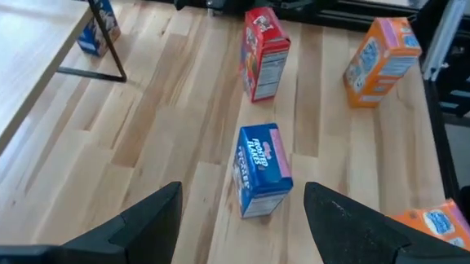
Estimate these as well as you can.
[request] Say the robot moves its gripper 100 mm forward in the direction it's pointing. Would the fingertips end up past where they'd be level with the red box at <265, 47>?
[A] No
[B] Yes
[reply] A
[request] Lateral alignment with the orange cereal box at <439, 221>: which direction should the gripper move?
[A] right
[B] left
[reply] A
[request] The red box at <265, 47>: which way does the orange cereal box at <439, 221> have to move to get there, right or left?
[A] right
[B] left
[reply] B
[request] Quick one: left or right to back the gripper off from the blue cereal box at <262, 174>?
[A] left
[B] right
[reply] A
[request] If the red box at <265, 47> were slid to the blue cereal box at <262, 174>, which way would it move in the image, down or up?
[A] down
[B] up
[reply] A
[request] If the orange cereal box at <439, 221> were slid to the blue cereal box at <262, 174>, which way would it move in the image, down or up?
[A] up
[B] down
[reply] A
